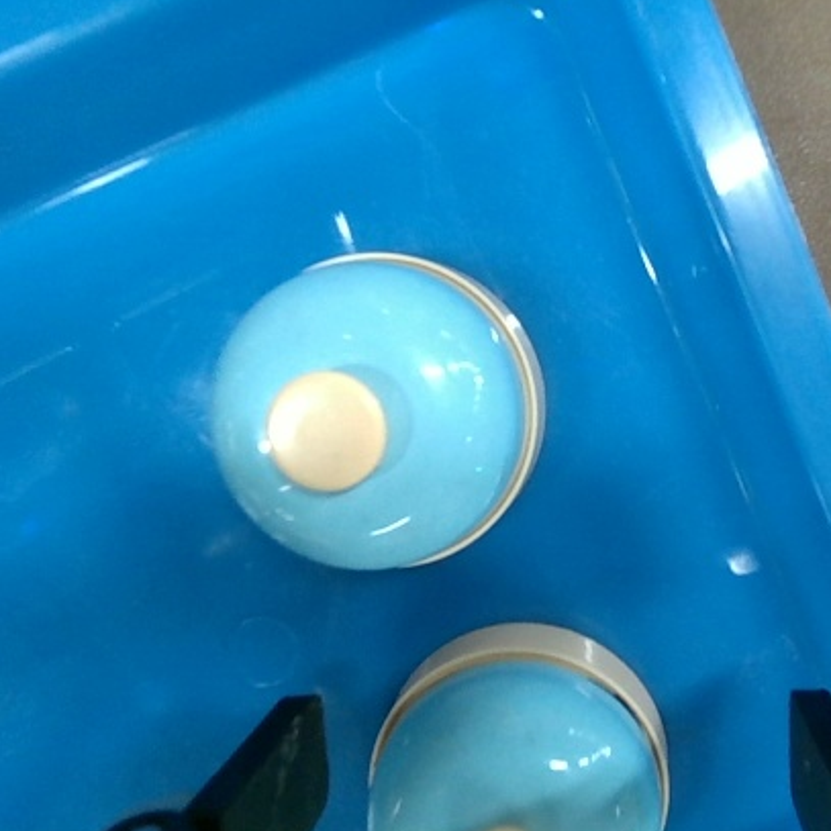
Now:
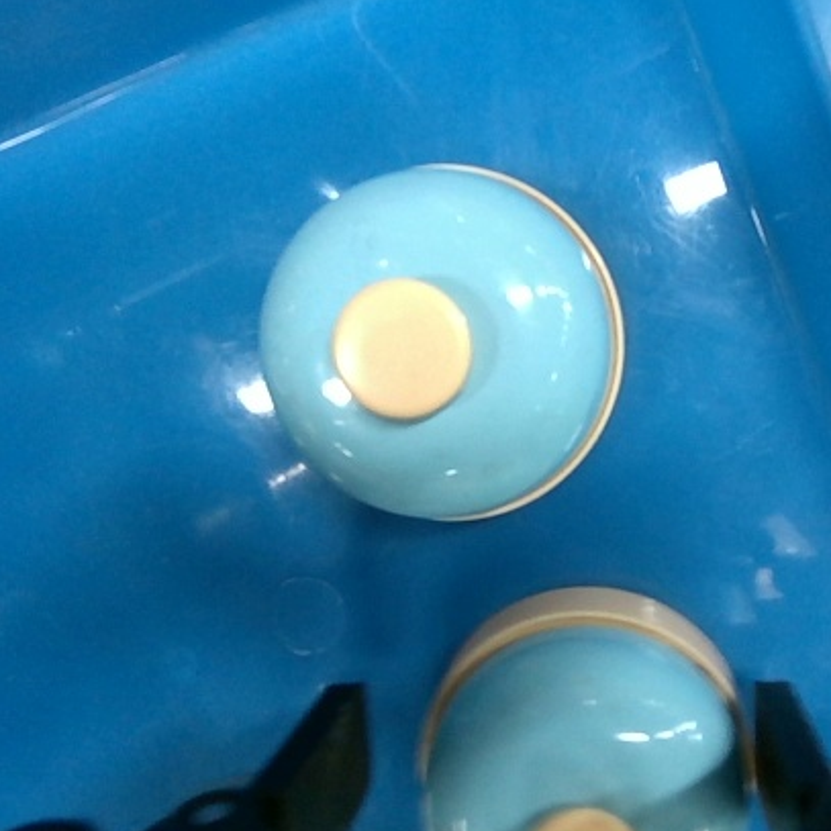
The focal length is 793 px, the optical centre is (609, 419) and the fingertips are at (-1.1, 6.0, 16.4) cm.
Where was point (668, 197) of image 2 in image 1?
[581, 270]
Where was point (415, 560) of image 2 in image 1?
[366, 595]
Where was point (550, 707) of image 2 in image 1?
[477, 737]
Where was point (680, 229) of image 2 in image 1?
[593, 298]
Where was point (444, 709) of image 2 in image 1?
[389, 733]
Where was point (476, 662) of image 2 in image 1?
[419, 692]
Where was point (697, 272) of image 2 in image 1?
[609, 336]
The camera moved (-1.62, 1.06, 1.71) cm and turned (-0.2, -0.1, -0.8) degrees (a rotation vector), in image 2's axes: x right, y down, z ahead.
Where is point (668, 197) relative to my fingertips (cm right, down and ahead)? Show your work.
Match in image 1: (581, 270)
Lens distortion: small
Without the rotation = (581, 270) rotated by (0.2, 0.1, 0.8) degrees = (584, 267)
Parallax in x = 584 - 668 = -84 px
Pixels from centre = 584 - 609 = -25 px
Depth = (focal length * move right - pixels from centre * move ahead) / parallax = (793 * (-1.62) - (-25) * 1.71) / (-84) = (-1284.66 - (-42.75)) / (-84) = -1241.91 / (-84) = 14.8 cm
Right of the camera = (x - centre x) * depth / focal length = (668 - 609) * 14.8 / 793 = 1.1 cm
Down from the camera = (y - centre y) * depth / focal length = (197 - 419) * 14.8 / 793 = -4.1 cm
From the fingertips = (right, down, depth) - fingertips = (1.1, -4.1, 14.8) - (-1.1, 6.0, 16.4) = (2.2, -10.1, -1.6) cm
Would the fingertips close on that exact spot? no
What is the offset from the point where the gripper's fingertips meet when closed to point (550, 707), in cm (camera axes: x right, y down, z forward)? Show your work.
Match in image 1: (477, 737)
Lens distortion: small
Without the rotation = (477, 737) rotated by (0.2, 0.1, 0.8) degrees = (474, 732)
Parallax in x = 474 - 550 = -76 px
Pixels from centre = 474 - 609 = -135 px
Depth = (focal length * move right - pixels from centre * move ahead) / parallax = (793 * (-1.62) - (-135) * 1.71) / (-76) = (-1284.66 - (-230.85)) / (-76) = -1053.81 / (-76) = 13.9 cm
Right of the camera = (x - centre x) * depth / focal length = (550 - 609) * 13.9 / 793 = -1.0 cm
Down from the camera = (y - centre y) * depth / focal length = (707 - 419) * 13.9 / 793 = 5.0 cm
From the fingertips = (right, down, depth) - fingertips = (-1.0, 5.0, 13.9) - (-1.1, 6.0, 16.4) = (0.1, -1.0, -2.5) cm
Would the fingertips close on that exact spot? maybe
